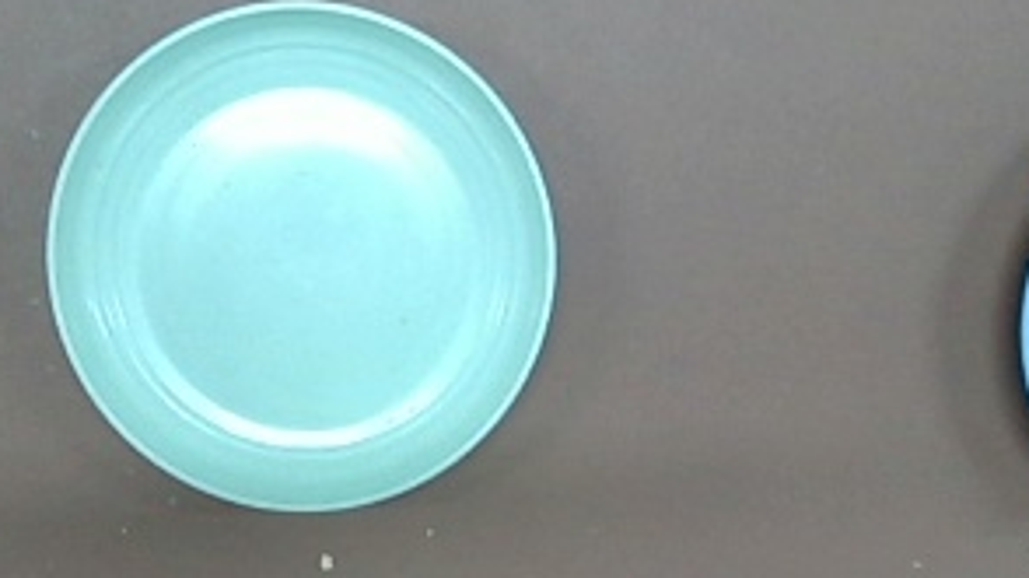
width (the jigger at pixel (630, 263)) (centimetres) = jigger not found
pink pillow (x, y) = not in view
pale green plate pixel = (302, 257)
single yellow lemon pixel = not in this picture
